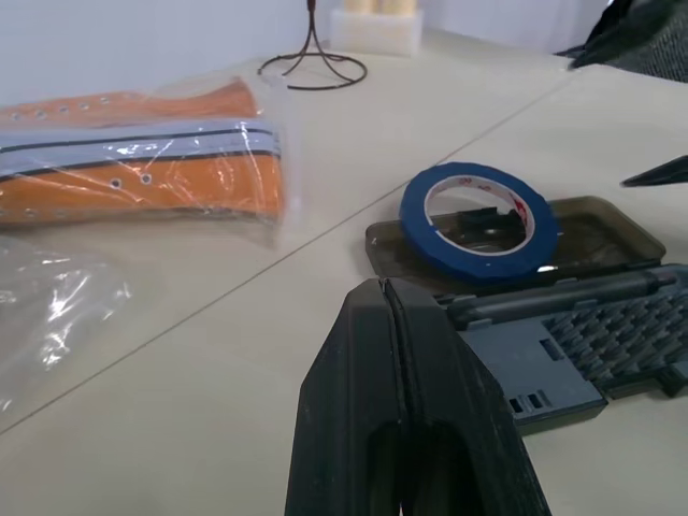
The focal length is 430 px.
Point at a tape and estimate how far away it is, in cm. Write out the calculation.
Location: (430, 230)
Endpoints: (404, 190), (551, 255)
Size in pixels = sqrt((551 - 404)^2 + (255 - 190)^2) = 161 px
Actual size: about 11.1 cm
Distance = focal length * actual size / size in pixels = 430 * 11.1 / 161 = 29.6 cm
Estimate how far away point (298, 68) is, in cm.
60.1
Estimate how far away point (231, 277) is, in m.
0.283
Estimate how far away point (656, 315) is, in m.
0.243
